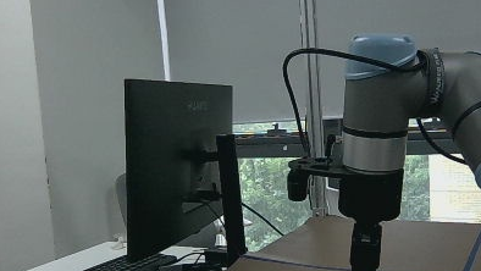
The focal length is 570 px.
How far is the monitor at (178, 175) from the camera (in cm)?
112.6
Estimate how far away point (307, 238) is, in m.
1.198
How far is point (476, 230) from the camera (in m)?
1.199
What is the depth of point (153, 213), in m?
1.024
